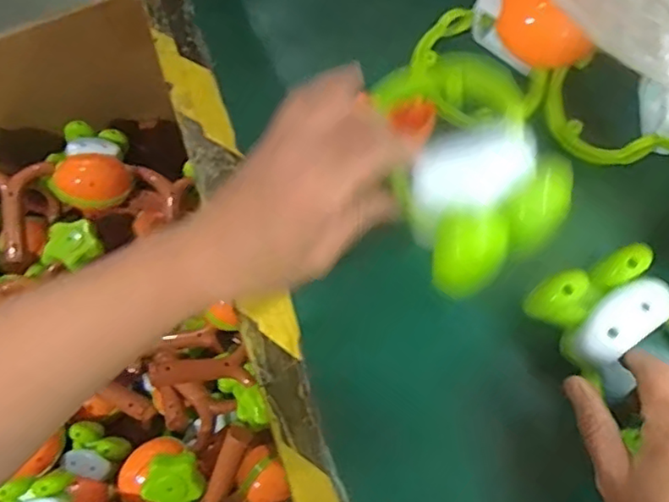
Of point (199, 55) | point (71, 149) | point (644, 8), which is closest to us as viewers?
point (644, 8)

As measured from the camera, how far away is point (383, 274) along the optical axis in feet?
1.416

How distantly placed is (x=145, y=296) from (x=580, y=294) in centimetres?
25.1

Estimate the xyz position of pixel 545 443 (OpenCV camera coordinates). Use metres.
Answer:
(0.144, 0.131, 0.397)

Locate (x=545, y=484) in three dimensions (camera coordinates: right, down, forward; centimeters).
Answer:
(14.2, 15.7, 39.0)

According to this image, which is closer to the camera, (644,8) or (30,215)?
(644,8)

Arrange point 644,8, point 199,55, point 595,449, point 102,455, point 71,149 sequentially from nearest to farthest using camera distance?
point 644,8, point 595,449, point 199,55, point 102,455, point 71,149

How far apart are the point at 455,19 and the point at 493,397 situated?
0.287 m

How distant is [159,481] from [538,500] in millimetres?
473

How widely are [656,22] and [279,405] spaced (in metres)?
0.309

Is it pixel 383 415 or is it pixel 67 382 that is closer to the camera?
pixel 67 382

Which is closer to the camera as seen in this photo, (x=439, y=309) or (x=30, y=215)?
(x=439, y=309)

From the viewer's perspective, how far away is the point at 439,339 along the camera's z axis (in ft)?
1.410

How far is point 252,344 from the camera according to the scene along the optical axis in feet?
1.373

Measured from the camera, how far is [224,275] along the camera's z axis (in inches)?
12.60

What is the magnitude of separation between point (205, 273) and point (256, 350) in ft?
0.374

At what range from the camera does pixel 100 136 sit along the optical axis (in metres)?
0.912

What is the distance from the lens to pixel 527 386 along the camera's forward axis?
409 mm

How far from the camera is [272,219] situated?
30.3 centimetres

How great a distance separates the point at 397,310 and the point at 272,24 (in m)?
0.263

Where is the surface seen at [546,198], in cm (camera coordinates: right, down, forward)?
(11.0, -2.7, 30.6)

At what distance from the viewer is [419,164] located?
31.3 cm

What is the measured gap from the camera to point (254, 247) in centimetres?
31.0
